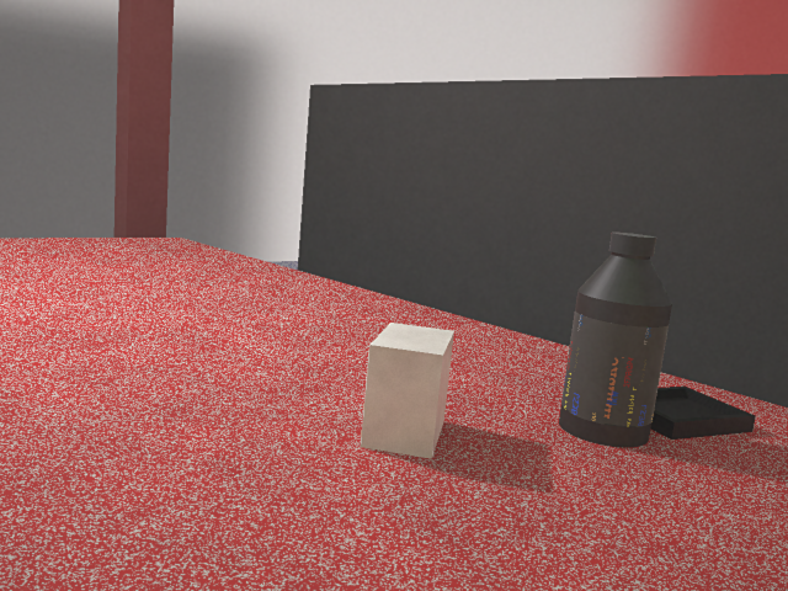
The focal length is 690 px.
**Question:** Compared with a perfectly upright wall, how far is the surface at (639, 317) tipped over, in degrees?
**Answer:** 0 deg

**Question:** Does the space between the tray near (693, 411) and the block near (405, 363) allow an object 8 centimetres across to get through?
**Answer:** yep

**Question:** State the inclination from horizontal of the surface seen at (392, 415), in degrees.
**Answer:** 90 deg

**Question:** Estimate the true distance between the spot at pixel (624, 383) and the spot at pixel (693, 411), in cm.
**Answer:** 12 centimetres

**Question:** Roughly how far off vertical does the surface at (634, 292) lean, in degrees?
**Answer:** 34 deg

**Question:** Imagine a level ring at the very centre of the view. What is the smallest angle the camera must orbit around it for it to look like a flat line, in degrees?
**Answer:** 11 deg

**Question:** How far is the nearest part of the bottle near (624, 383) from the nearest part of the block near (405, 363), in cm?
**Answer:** 9 centimetres

